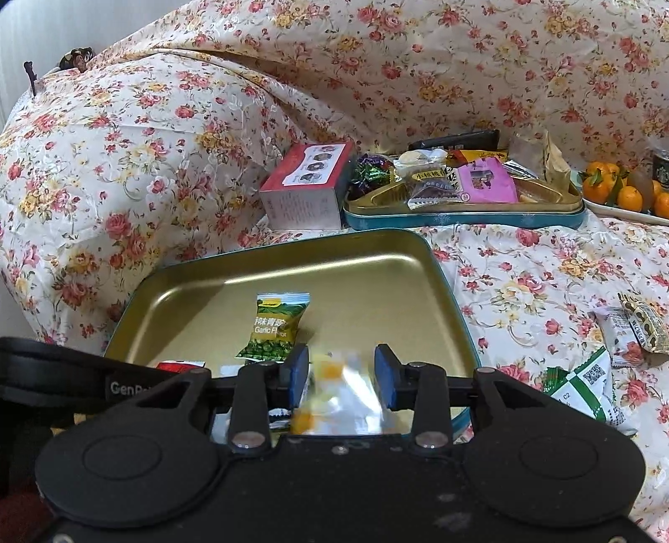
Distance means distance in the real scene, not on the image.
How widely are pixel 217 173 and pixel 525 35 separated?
447 mm

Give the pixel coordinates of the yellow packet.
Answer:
(338,397)

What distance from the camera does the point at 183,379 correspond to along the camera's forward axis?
0.258 feet

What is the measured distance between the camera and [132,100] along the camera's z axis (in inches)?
11.24

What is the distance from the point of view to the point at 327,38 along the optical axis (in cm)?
34.2

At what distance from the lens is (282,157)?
17.94 inches

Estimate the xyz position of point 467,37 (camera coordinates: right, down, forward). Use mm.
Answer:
(165, -311, 300)

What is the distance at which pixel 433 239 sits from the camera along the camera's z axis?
12.67 inches

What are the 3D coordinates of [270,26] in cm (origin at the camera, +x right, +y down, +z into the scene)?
(-10.5, -35.9, 33.9)

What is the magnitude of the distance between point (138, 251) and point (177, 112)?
0.598ft

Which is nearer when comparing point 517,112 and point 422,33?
point 422,33

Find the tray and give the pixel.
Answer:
[375, 267]

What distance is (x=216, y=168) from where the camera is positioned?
34.5 centimetres

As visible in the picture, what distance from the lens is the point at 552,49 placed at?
26.4 centimetres

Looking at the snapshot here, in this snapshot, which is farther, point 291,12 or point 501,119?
point 501,119

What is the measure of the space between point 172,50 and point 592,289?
0.663 m

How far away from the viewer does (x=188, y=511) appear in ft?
0.113

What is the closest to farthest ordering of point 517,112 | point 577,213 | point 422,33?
1. point 577,213
2. point 422,33
3. point 517,112

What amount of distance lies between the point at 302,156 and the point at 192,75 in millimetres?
213
